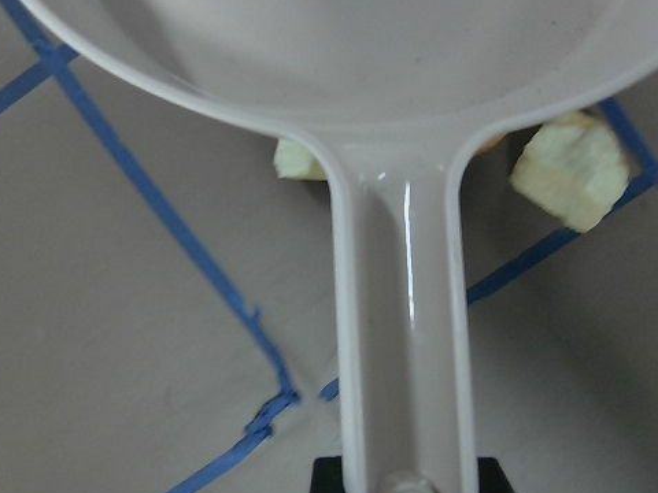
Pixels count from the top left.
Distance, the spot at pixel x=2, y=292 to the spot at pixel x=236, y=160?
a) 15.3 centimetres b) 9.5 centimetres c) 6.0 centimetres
a
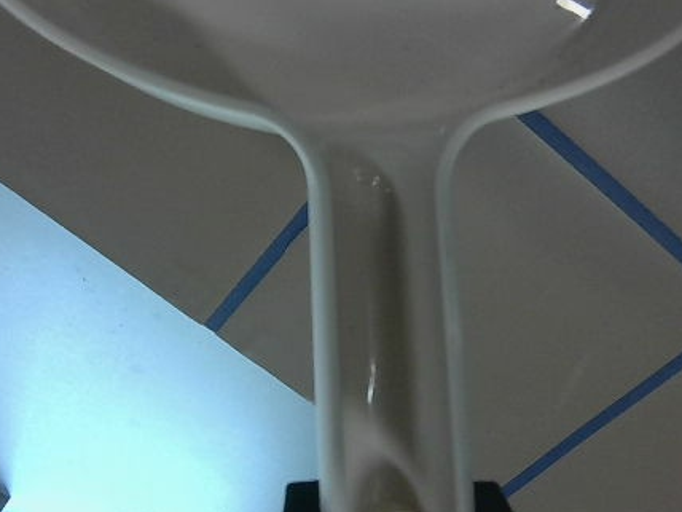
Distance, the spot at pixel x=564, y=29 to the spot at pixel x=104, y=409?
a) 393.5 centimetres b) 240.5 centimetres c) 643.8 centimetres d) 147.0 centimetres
d
